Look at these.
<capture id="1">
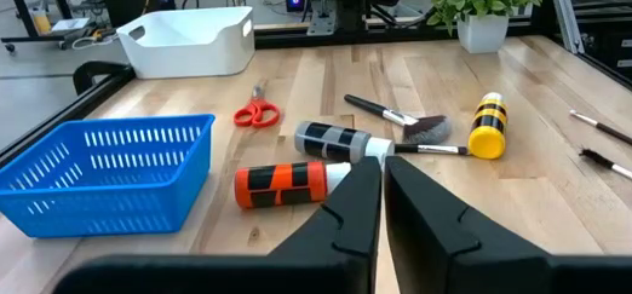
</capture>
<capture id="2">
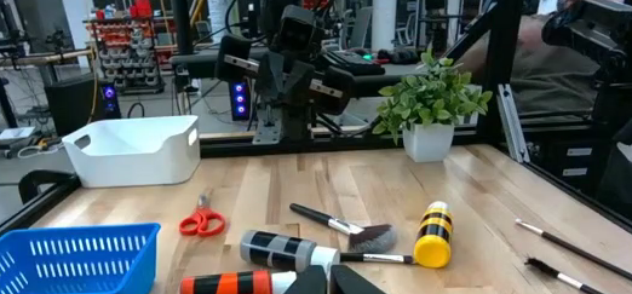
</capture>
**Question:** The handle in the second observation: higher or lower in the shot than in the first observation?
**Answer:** lower

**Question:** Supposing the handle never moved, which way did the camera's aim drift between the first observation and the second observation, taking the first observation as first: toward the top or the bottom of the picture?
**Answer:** the top

